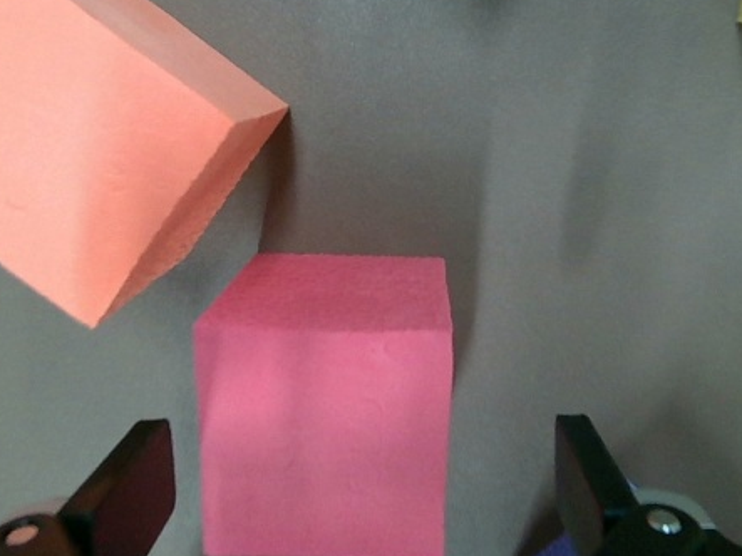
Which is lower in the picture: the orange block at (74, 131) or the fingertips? the fingertips
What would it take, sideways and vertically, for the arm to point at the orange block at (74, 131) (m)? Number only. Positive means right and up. [-0.061, 0.075]
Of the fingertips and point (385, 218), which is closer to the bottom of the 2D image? the fingertips
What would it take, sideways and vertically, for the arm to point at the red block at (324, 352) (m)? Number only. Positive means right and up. [-0.008, 0.027]
